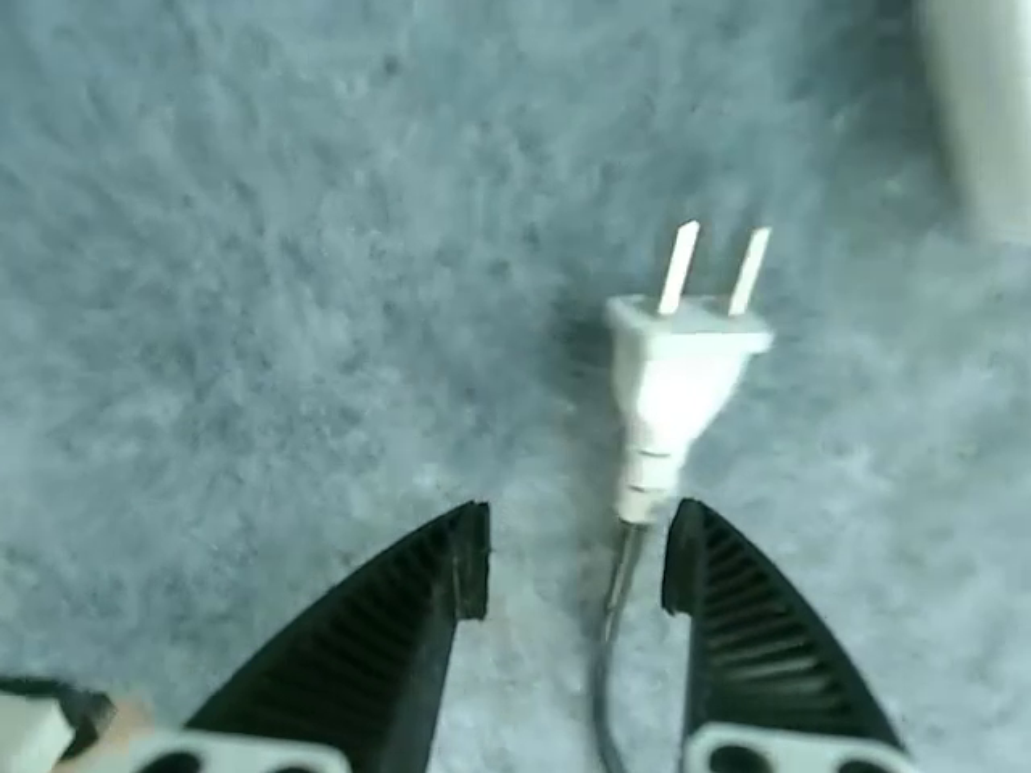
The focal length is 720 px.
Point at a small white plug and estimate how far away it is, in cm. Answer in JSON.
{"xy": [685, 350], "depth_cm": 10.7}
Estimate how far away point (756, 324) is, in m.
0.111
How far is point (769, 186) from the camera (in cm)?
11.3
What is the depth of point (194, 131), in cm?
10.4
